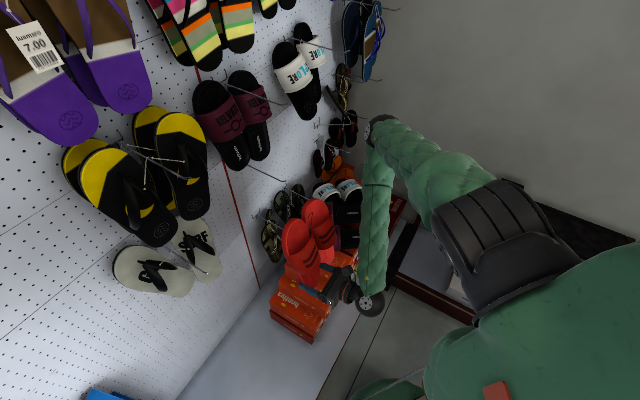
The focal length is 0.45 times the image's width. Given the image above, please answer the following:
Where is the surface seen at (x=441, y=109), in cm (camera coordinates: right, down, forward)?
(58.3, -43.4, 144.0)

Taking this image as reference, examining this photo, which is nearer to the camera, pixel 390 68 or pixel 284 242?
pixel 284 242

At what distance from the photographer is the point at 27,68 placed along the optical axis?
396 millimetres

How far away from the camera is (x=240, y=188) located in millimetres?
1126

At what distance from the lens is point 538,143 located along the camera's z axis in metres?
1.31

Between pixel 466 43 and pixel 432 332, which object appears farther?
pixel 432 332

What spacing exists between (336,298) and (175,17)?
770 millimetres

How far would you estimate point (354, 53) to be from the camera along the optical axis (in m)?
1.28

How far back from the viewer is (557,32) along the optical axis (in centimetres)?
104.7

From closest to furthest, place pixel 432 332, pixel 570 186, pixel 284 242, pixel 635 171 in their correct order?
pixel 284 242, pixel 635 171, pixel 570 186, pixel 432 332

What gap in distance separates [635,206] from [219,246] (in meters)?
1.74

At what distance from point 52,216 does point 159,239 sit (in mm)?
198

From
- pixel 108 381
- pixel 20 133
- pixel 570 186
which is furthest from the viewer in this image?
pixel 570 186

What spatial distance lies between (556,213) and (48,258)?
189.0 centimetres

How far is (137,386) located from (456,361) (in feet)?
3.78

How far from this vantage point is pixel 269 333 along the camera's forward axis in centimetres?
157.1

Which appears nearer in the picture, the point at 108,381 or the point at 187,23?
the point at 187,23

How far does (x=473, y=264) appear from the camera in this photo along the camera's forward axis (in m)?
0.38

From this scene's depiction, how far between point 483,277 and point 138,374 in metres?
1.20

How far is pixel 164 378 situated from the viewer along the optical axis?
121.7 centimetres

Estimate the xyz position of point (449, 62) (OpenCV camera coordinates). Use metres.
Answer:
(0.556, -0.590, 1.288)

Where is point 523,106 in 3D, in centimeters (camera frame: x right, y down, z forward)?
(84.8, -39.0, 125.0)

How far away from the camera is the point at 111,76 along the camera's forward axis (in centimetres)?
48.4
